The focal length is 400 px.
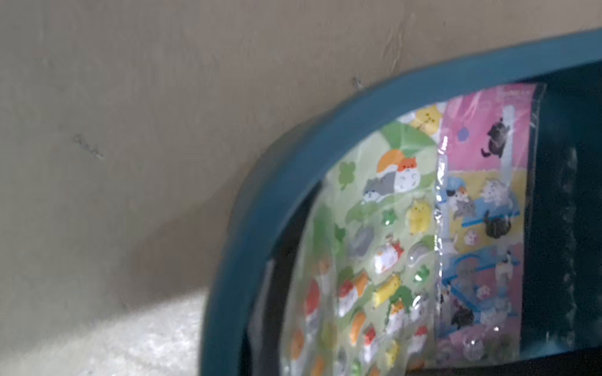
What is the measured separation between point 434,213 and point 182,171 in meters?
0.083

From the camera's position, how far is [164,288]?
0.421ft

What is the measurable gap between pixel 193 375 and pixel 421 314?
80mm

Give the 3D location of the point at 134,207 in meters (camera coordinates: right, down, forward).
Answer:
(-0.045, 0.005, 0.122)

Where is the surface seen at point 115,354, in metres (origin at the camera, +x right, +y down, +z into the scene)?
(-0.053, 0.047, 0.129)

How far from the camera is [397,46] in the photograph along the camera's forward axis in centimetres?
13.1

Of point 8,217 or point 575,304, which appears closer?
point 8,217

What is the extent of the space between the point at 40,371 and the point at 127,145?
0.213 feet

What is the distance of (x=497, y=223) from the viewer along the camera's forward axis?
5.69 inches

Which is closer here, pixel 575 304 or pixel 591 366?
pixel 591 366

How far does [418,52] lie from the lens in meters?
0.133

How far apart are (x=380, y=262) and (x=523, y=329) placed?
8.6 centimetres

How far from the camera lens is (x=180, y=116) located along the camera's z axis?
120 millimetres

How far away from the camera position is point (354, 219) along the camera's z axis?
117mm

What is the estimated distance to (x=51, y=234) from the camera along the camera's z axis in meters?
0.119

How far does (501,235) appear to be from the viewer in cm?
14.7

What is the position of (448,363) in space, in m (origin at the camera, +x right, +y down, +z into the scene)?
(0.060, 0.067, 0.150)

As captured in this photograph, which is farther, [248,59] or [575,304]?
[575,304]

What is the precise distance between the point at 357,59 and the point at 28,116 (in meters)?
0.089

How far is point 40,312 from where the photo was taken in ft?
0.399

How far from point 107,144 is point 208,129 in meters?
0.026
